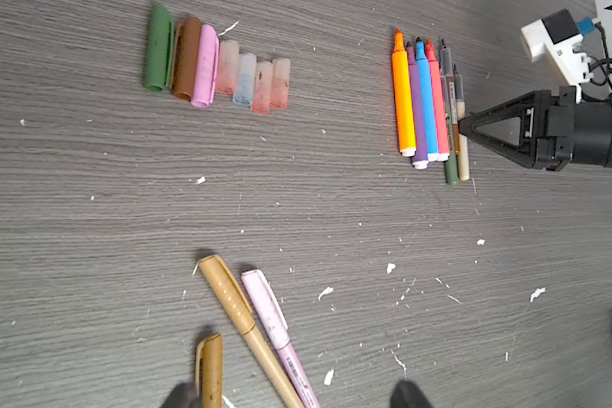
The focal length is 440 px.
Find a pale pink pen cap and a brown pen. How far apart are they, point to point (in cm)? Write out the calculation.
Pale pink pen cap: at (207, 52), depth: about 32.7 cm
Brown pen: at (216, 272), depth: about 30.5 cm
Offset in the image plane: about 14.7 cm
Depth offset = 32.7 - 30.5 = 2.2 cm
Total distance = sqrt(offset in the image plane^2 + depth offset^2) = sqrt(14.7^2 + 2.2^2) = 14.9 cm
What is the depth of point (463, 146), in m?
0.48
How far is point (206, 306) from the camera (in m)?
0.31
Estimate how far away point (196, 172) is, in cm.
32.1
